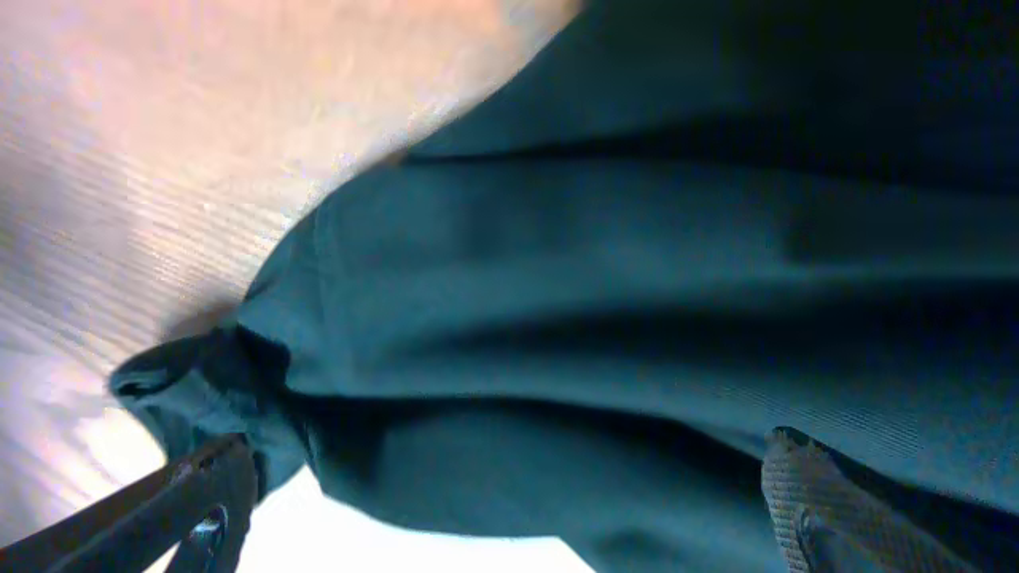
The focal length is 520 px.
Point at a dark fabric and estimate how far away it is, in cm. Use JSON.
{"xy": [639, 272], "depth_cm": 14.8}
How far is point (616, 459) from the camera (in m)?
0.16
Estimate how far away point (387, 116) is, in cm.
16.8
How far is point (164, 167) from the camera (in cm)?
19.5
